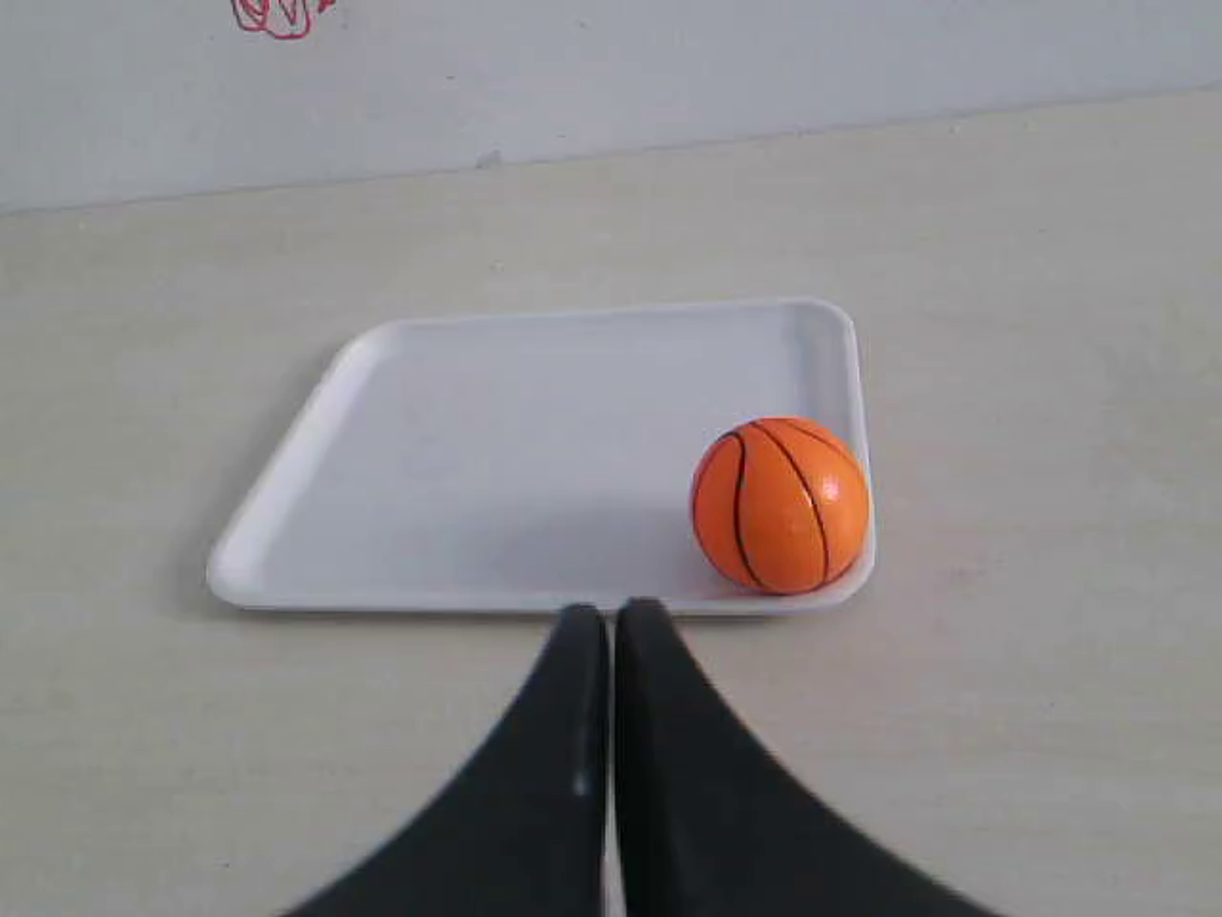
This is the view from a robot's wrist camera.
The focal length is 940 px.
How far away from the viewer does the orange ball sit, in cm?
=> around 29.8 cm
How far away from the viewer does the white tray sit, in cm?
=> around 42.1 cm
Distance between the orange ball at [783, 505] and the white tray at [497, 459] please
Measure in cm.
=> around 16.2 cm
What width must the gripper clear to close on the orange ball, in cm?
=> around 5.8 cm
